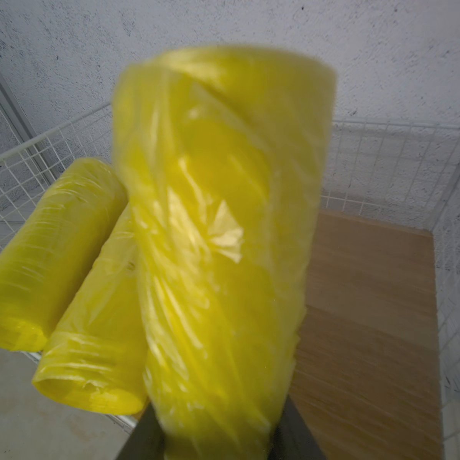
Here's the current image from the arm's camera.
Would a 10 centimetres advance of the TCP along its approach vector fall short of the yellow roll at x=11, y=309? True or false? -> false
Quick one: lateral offset from the jaws to the yellow roll at x=11, y=309? Report lengths in cm. No need to be exact. Write numbers in words. -> left: eleven centimetres
